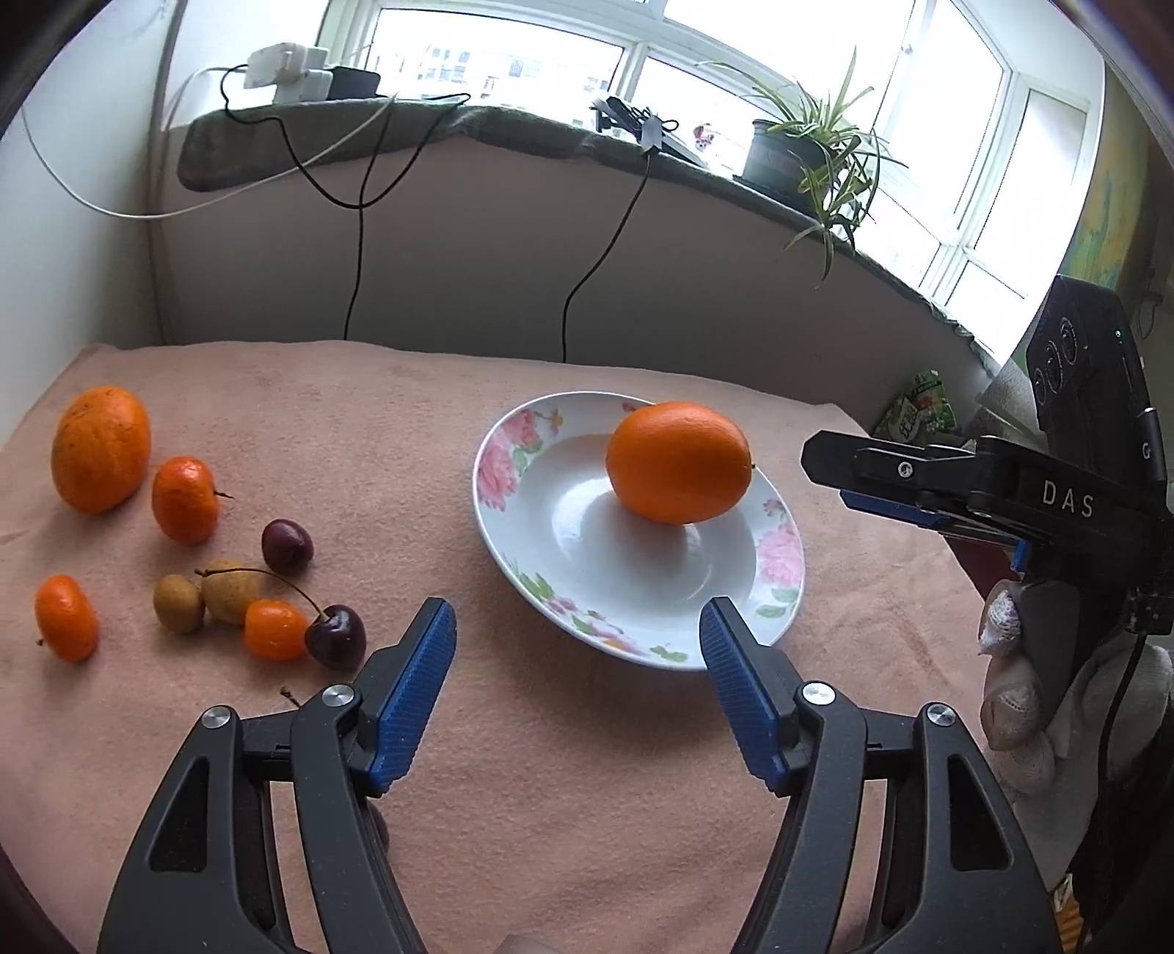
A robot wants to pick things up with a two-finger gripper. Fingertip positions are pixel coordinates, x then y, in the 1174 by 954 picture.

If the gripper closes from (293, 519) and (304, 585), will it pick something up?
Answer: Yes

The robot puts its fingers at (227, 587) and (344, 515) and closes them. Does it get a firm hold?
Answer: No

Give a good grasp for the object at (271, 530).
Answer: [[251, 518], [337, 590]]

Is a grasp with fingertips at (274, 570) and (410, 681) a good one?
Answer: No

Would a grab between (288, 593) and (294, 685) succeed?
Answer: Yes

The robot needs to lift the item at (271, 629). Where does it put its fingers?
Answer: [[308, 683], [339, 596]]

